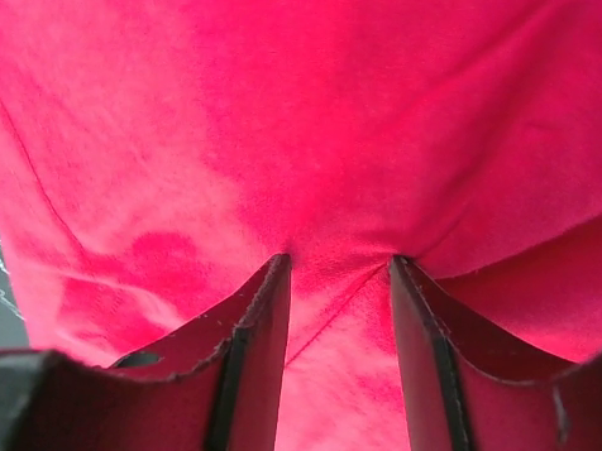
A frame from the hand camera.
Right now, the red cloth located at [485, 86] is 0.067 meters from the gripper tips.
